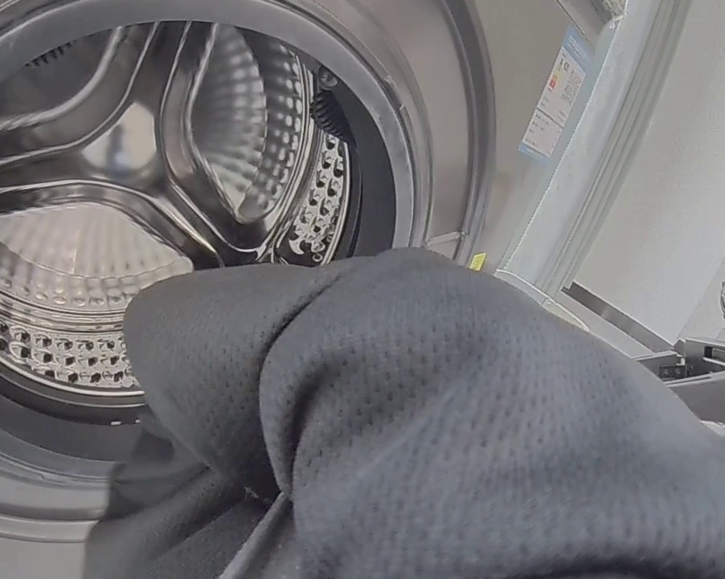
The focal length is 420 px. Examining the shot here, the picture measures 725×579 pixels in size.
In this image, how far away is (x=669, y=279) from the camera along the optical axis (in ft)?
6.287

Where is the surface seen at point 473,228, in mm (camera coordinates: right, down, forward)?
(92, -50, 338)

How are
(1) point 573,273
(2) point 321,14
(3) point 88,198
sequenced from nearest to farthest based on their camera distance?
(2) point 321,14 → (3) point 88,198 → (1) point 573,273

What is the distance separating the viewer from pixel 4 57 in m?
0.105

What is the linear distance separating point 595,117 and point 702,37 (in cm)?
90.1

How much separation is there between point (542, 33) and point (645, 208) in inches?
86.05

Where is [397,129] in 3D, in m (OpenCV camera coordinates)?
(0.021, -0.094, 0.235)

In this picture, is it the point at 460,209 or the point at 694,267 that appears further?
the point at 694,267

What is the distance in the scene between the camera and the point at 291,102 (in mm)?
507

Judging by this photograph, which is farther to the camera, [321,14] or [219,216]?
[219,216]

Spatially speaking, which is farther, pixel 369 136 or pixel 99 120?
pixel 99 120

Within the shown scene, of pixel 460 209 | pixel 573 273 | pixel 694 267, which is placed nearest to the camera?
pixel 460 209

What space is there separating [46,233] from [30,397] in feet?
0.784

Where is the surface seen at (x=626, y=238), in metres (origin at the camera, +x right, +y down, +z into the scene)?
(1.441, -0.254, 2.048)

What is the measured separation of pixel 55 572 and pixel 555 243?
203.6 cm

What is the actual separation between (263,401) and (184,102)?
427 mm

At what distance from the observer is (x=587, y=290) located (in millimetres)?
2262

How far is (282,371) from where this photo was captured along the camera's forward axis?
8.6cm

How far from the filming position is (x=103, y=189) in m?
0.411

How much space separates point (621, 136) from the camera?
169.1 cm

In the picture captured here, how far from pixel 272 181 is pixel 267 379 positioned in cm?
51.5

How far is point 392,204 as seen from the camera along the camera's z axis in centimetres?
27.3

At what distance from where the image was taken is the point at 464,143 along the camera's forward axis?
0.278 meters
